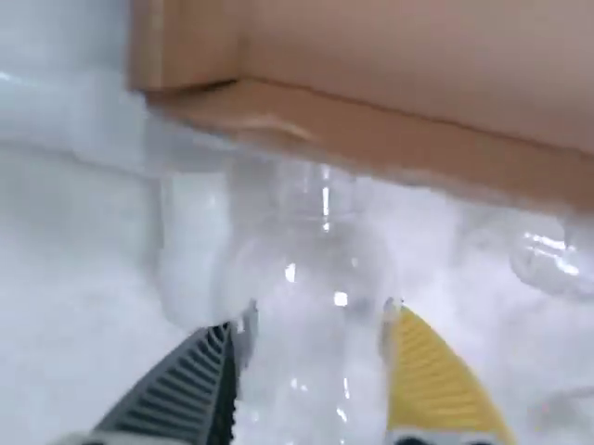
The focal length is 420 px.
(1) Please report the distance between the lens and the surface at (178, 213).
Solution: 12.6 cm
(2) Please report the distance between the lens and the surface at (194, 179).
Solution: 12.4 cm
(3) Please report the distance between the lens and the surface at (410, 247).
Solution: 13.3 cm
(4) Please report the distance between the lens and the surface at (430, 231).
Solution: 13.1 cm
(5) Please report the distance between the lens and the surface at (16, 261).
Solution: 13.2 cm
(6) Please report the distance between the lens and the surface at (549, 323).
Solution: 14.4 cm
